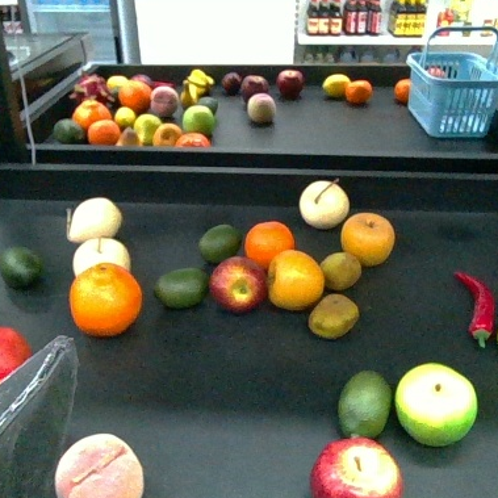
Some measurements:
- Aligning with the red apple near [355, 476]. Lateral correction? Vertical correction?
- right by 9.3 centimeters, down by 35.1 centimeters
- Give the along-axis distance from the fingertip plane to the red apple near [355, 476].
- about 22.5 centimeters
